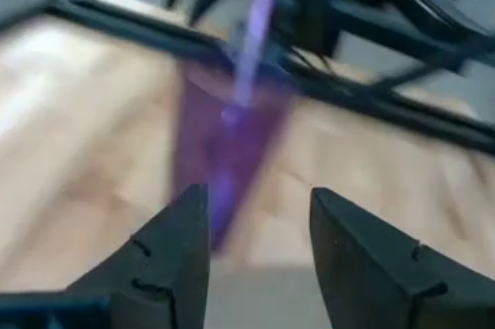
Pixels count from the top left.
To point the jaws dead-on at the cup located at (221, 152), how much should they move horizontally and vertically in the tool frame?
1.3 centimetres left, 6.6 centimetres down
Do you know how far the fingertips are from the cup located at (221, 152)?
about 19.7 centimetres
